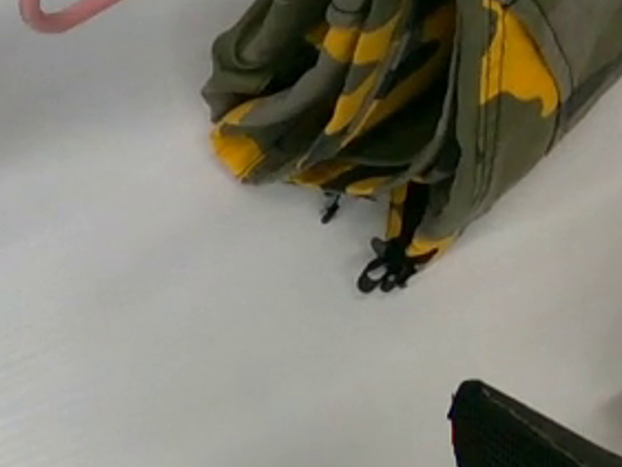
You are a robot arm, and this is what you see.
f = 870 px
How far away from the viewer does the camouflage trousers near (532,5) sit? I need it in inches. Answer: About 12.7 inches.
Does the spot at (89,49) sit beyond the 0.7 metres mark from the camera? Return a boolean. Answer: False
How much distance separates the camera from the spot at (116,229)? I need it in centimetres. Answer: About 43.7 centimetres.
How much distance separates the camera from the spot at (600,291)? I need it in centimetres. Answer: About 48.4 centimetres.
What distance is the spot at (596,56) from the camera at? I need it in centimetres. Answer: About 38.2 centimetres.
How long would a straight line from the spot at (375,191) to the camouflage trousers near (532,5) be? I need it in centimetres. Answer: About 12.8 centimetres.
